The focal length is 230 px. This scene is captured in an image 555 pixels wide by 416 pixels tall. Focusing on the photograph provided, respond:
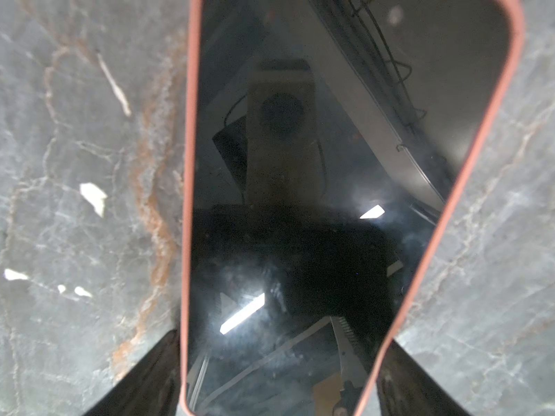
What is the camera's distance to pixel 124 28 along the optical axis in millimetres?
64

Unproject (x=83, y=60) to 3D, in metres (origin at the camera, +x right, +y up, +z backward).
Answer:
(-0.055, 0.039, -0.067)

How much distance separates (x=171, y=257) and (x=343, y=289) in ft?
0.21

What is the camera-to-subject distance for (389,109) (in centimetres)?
6.9

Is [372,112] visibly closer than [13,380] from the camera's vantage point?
Yes

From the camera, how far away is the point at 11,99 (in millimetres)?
70

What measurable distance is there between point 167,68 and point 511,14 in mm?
94

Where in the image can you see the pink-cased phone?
(318, 144)

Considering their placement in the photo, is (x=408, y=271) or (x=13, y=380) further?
(x=13, y=380)

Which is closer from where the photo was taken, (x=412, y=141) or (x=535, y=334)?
(x=412, y=141)

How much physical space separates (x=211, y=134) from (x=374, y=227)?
61mm

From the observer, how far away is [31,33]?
65 millimetres

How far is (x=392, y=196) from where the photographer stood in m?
0.08

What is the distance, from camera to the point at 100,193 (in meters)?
0.08

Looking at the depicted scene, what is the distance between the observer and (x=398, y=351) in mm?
77

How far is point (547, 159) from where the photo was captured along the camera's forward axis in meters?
0.07

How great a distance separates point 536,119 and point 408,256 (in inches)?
2.09

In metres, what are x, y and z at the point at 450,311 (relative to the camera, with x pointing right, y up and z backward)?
(0.070, -0.039, -0.093)

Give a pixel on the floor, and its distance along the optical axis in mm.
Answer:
(49, 180), 78 mm
